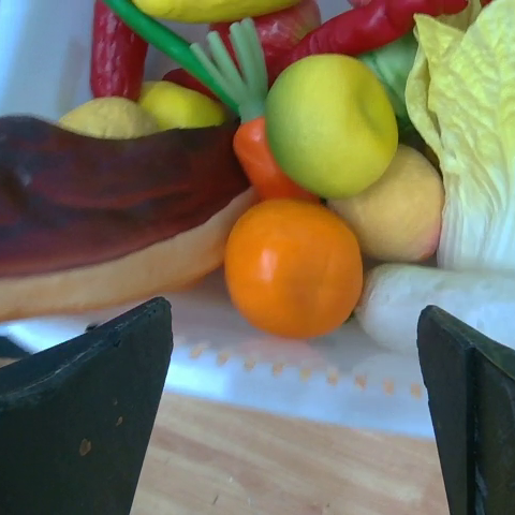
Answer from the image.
Operator: Which way is the carrot at [274, 187], left or right of the gripper jaws?
Robot: The answer is left.
Operator: How far does the hand have to reach forward to get level with the orange?
Robot: Still 7 cm.
Operator: Distance from the jaw tips to the carrot at [274, 187] along the approach axis?
Robot: Estimated 12 cm.
